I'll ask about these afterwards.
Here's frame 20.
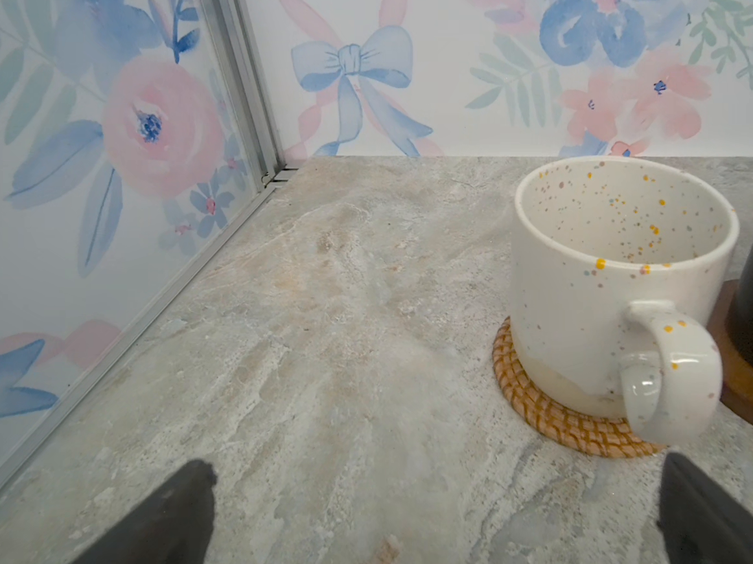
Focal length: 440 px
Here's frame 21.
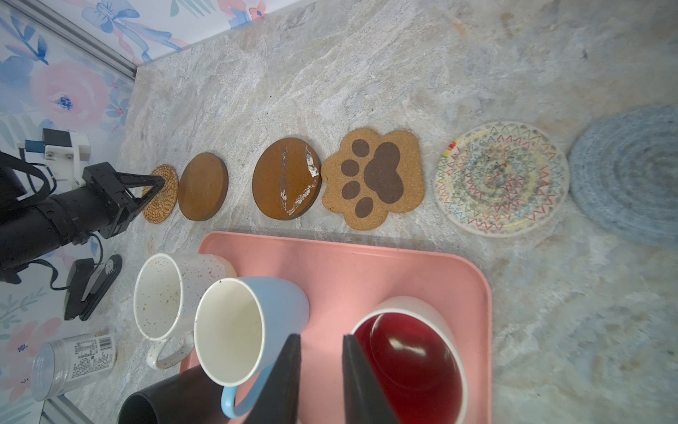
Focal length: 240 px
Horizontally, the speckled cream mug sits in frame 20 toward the right.
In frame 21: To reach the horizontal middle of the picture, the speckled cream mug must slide right.
